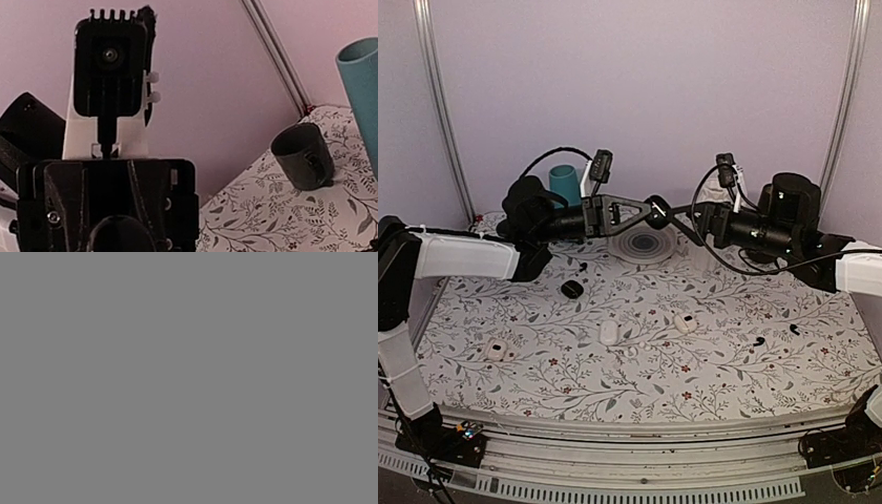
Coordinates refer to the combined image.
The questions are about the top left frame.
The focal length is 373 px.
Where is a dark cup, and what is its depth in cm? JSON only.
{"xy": [303, 155], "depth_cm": 58.1}
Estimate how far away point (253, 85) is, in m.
0.85
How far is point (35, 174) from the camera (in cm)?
17.2
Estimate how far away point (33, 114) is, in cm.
25.0
